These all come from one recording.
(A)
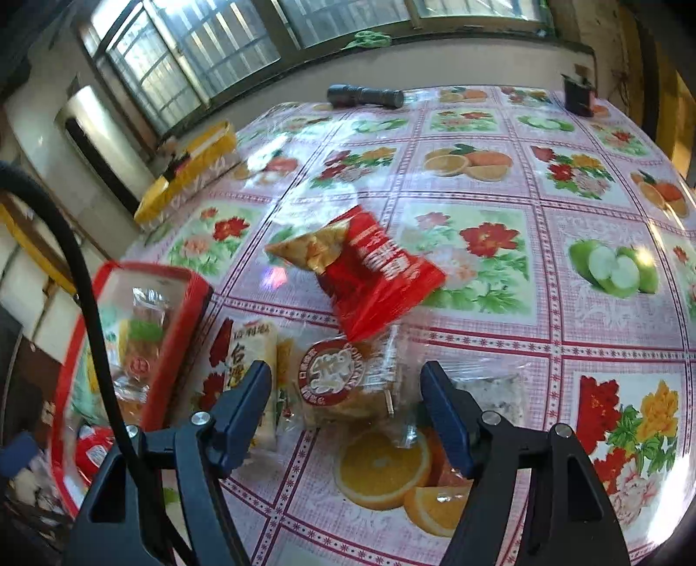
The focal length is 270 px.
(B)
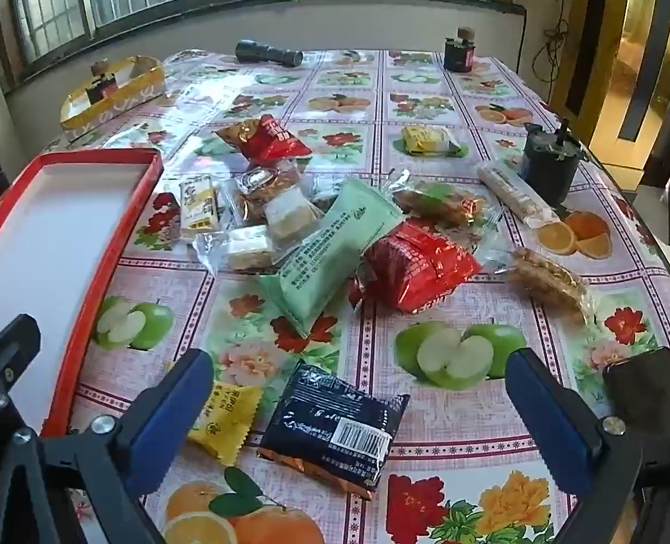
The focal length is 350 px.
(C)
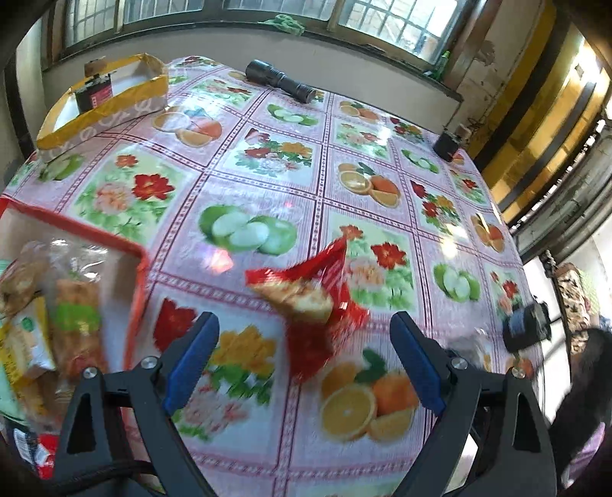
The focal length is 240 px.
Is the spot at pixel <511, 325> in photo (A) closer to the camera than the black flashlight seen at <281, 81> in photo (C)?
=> yes
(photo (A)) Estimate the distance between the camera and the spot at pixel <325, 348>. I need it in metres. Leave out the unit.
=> 0.120
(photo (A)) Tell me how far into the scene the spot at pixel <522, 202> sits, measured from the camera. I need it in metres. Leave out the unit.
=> 0.162
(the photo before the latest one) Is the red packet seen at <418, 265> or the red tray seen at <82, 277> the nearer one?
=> red packet
